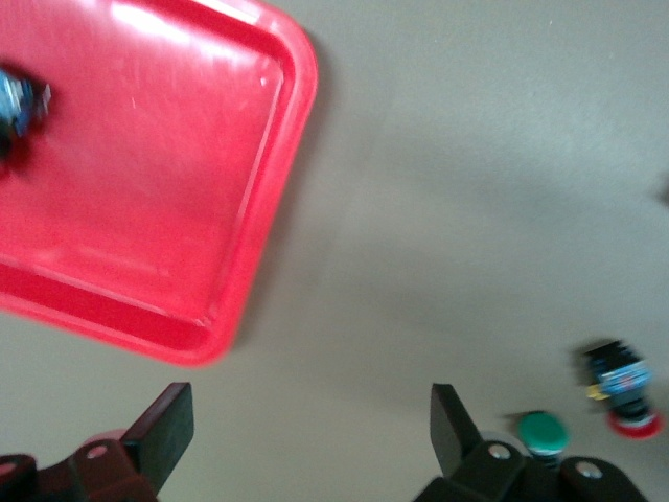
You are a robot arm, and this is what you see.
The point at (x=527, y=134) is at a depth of 28 centimeters.
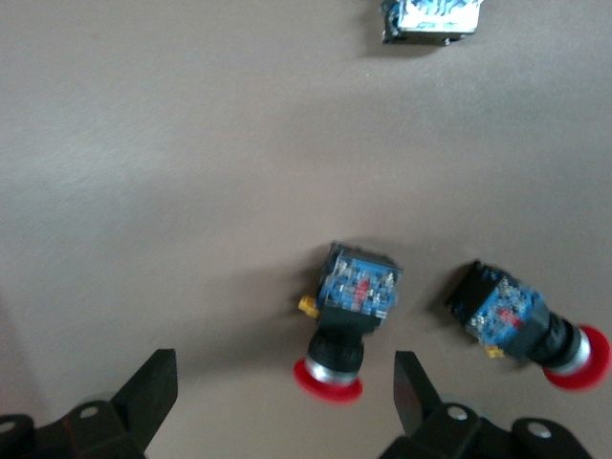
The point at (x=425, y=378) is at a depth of 13 centimeters.
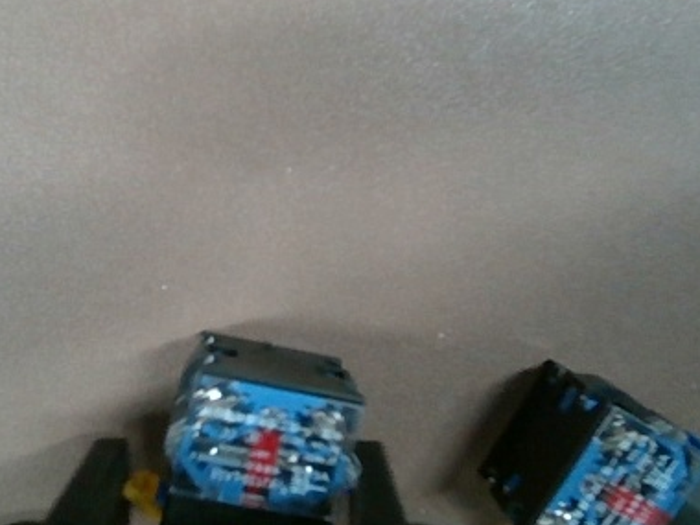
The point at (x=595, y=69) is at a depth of 16 centimeters.
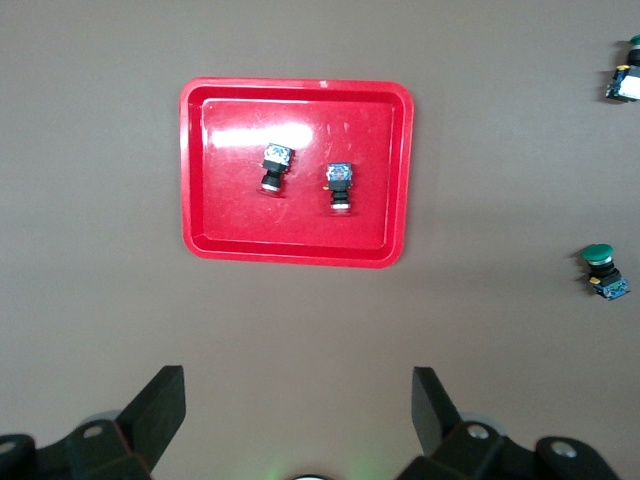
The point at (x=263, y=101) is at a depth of 57 centimeters.
